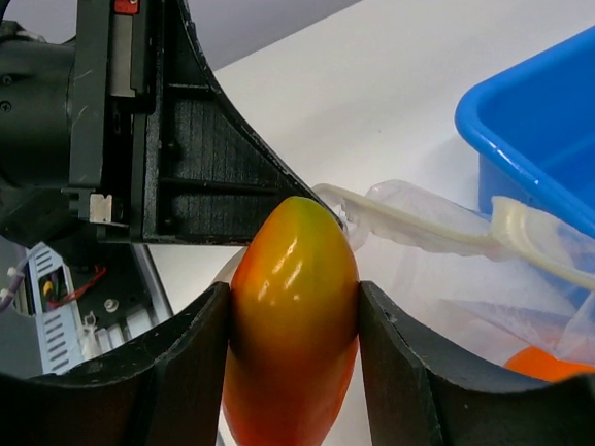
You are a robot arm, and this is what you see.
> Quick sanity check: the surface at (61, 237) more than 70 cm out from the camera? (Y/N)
N
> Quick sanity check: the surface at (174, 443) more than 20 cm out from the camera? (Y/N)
N
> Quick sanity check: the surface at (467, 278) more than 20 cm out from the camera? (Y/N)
Y
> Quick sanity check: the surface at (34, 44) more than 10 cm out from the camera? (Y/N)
Y
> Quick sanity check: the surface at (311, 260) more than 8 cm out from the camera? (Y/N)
Y
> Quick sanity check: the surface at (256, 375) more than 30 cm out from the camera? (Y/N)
N
